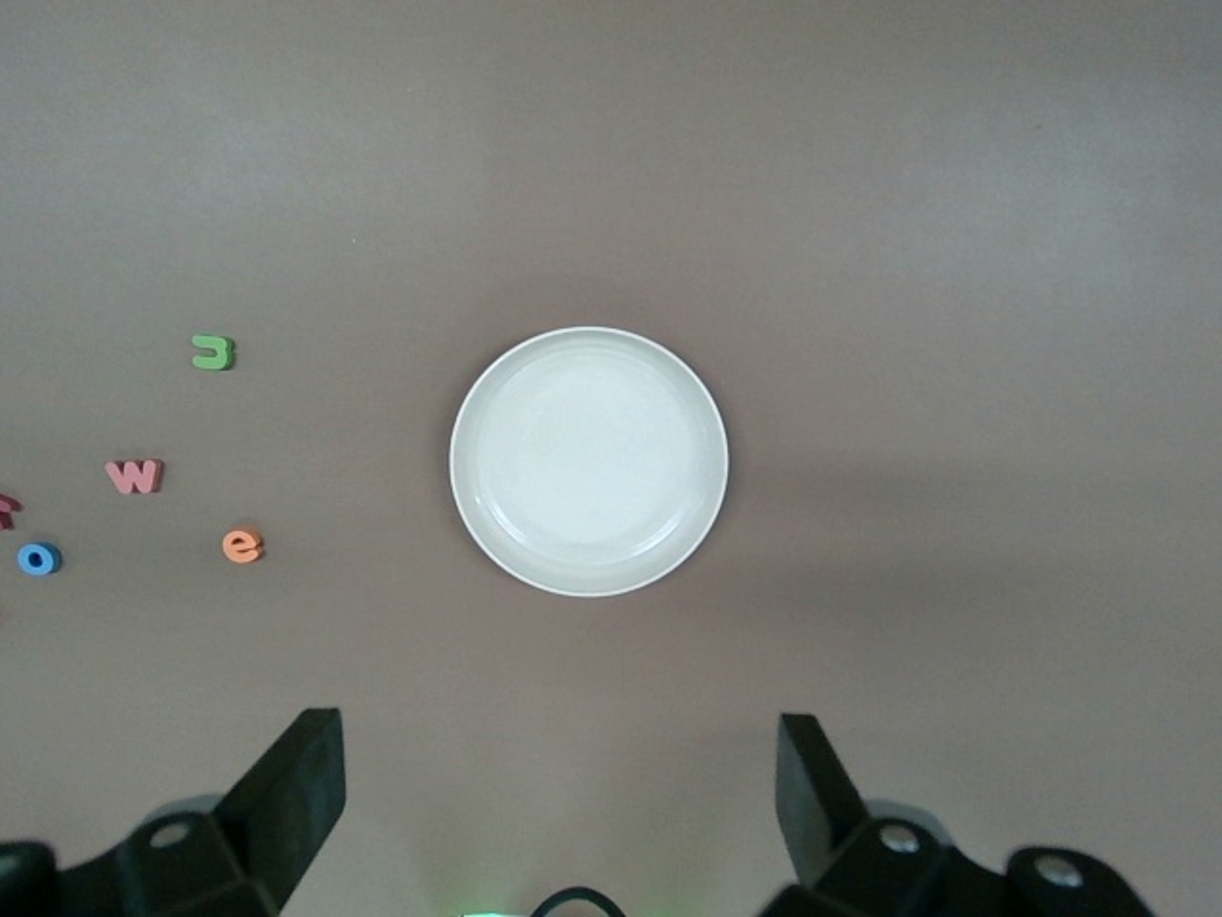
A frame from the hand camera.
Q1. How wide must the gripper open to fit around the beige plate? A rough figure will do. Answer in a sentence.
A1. The real-world width of the beige plate is close to 0.20m.

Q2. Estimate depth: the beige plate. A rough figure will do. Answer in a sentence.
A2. The beige plate sits 0.55m from the camera.

